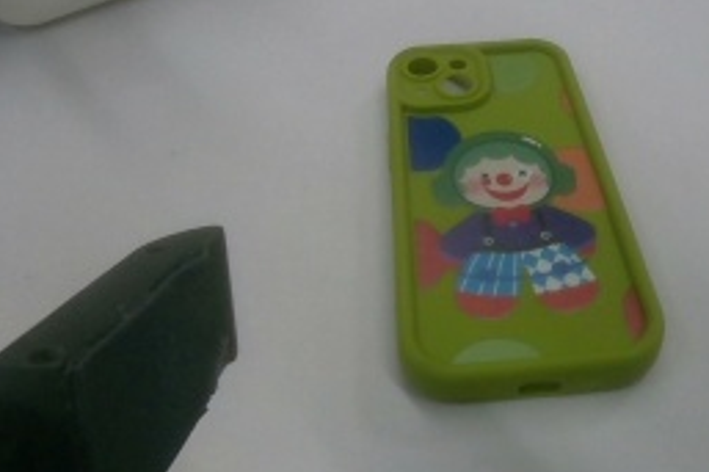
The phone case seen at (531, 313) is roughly 7 cm across.
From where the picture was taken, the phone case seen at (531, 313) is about 17 cm away.
